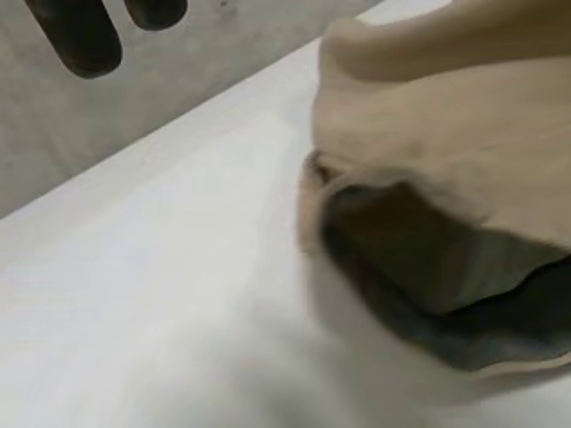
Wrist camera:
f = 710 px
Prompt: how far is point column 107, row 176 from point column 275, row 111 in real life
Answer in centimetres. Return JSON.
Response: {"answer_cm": 15.8}

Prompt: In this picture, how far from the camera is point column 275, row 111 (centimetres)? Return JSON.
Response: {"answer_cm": 60.0}

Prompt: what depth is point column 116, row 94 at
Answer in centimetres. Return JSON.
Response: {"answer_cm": 70.5}

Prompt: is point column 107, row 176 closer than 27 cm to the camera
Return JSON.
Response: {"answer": false}

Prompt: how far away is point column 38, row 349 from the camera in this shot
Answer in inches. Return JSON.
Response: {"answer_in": 14.6}

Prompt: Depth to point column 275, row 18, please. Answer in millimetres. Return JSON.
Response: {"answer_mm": 770}

